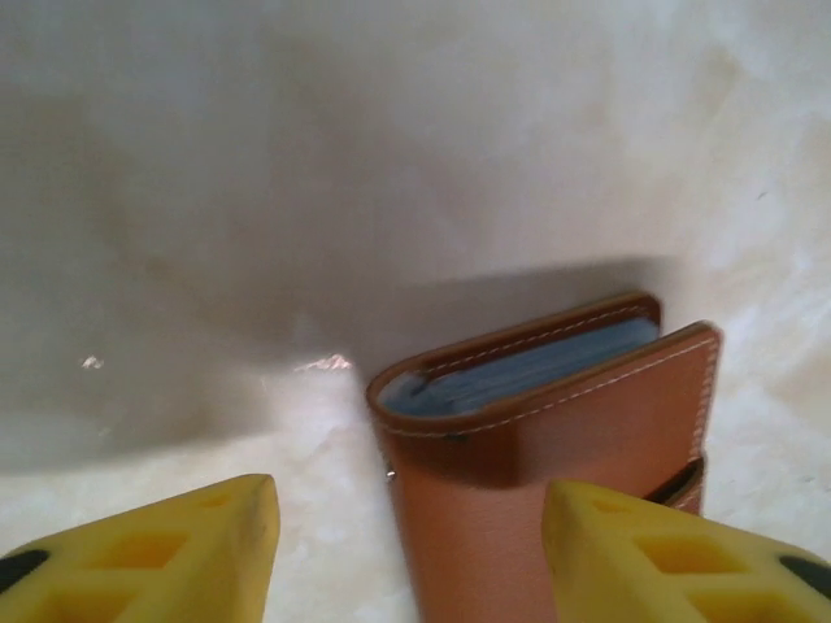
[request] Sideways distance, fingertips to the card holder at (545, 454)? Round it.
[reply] 1 in to the right
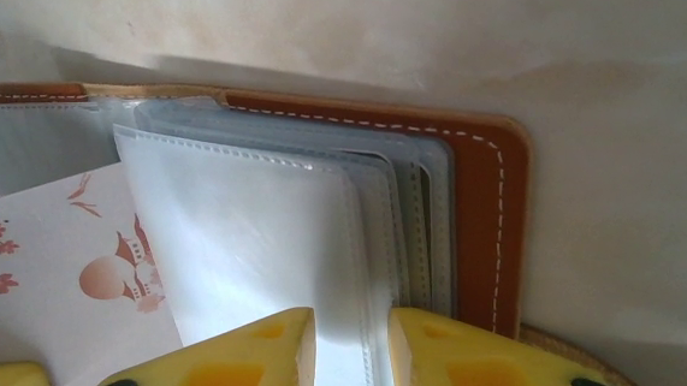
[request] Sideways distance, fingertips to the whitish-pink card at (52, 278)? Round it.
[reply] 3 in to the left
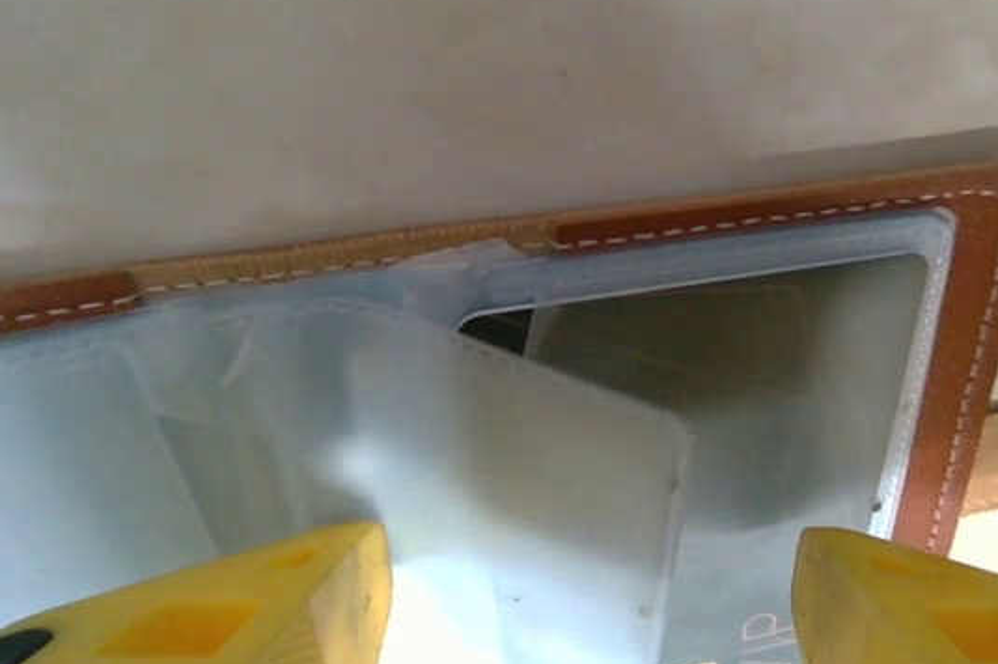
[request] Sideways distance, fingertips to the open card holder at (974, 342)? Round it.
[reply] 2 in to the right
